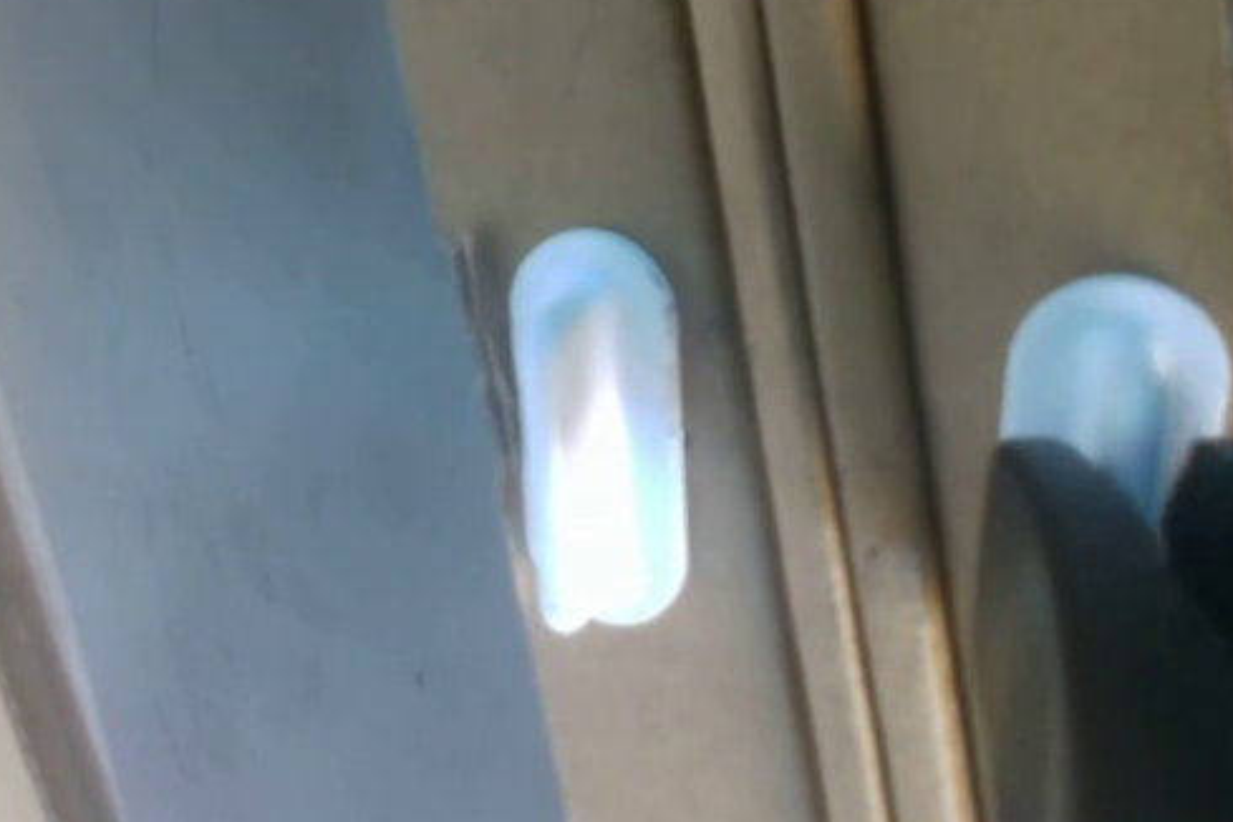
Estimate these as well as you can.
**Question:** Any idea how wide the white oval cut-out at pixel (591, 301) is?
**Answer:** 15 millimetres

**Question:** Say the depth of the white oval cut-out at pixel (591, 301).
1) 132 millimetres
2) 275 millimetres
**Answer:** 1

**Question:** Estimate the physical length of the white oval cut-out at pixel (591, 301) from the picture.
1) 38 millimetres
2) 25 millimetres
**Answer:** 1

